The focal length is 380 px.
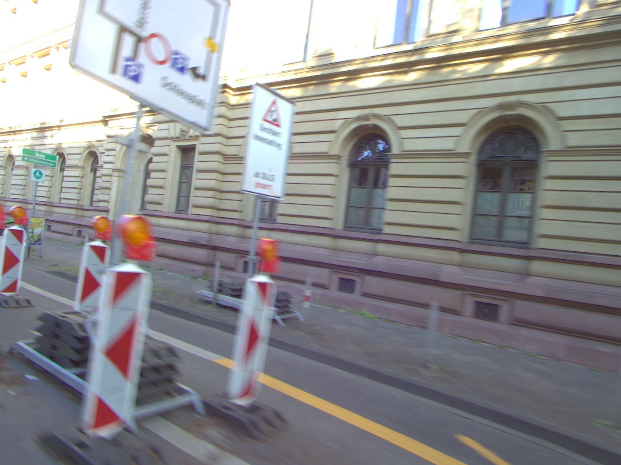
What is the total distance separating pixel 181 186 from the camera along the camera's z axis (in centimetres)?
1296

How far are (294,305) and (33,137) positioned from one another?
2041 cm

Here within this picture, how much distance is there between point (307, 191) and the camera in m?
10.1

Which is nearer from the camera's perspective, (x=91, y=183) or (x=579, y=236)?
(x=579, y=236)

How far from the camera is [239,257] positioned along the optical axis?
11.0 m

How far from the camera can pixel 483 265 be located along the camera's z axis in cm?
807

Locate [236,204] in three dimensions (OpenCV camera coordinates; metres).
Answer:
(-2.19, -0.79, 11.34)

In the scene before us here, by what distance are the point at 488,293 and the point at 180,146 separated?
10080mm

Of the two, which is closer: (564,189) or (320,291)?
(564,189)

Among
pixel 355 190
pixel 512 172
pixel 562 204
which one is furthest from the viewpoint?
pixel 355 190

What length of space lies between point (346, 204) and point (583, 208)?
199 inches

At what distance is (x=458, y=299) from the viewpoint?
775 cm

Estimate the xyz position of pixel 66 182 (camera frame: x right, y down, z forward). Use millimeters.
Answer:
(-12118, -2403, 18843)

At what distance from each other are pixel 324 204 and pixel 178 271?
5147mm

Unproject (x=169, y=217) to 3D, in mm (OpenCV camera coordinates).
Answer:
(-4606, -455, 12399)

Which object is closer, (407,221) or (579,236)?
(579,236)

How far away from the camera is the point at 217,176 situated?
11.6 meters

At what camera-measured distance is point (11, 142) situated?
22602 millimetres

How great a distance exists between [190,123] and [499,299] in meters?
6.41

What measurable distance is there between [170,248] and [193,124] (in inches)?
338

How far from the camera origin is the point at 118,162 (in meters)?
16.1

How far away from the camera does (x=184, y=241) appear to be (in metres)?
11.7

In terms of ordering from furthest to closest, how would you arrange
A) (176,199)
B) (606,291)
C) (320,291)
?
(176,199), (320,291), (606,291)
